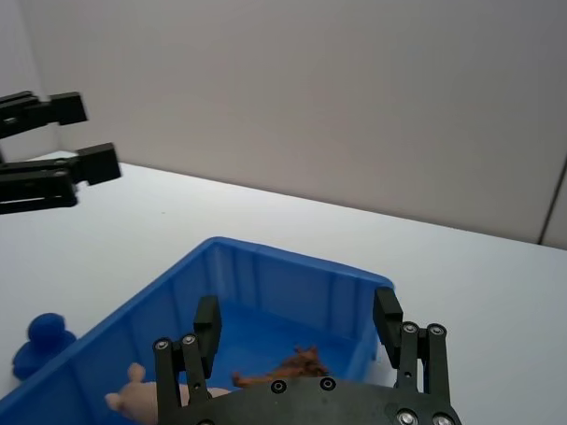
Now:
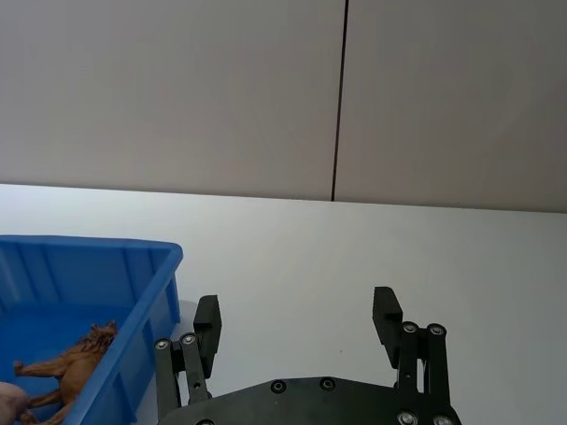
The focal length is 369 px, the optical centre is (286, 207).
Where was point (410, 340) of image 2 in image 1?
on the gripper
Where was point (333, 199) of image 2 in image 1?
[540, 243]
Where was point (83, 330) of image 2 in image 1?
[279, 343]
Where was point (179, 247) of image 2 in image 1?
[390, 281]
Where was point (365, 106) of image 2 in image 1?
out of view
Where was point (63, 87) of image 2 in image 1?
[268, 96]
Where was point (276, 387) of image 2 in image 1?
on the gripper
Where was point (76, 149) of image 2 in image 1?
[267, 155]
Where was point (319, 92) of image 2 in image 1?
[553, 117]
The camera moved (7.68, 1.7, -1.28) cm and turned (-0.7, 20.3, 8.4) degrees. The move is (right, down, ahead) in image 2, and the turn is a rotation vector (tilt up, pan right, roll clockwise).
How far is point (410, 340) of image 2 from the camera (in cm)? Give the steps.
Match in image 1: it moves with the camera, so can't triangulate
Depth ≈ 14.5 cm
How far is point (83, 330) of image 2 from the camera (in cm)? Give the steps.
Match in image 1: (279, 343)
Lens distortion: small
Corrected for the turn = (279, 343) rotated by (0.7, -20.3, -8.4) degrees = (164, 356)
Parallax in x = 164 − 83 = 81 px
Pixels from centre = 164 − 286 = -122 px
Depth = (focal length × move right − pixels from centre × move ahead) / parallax = (369 × 7.68 − (-122) × (-1.28)) / 81 = (2833.92 − 156.16) / 81 = 2677.76 / 81 = 33.1 cm
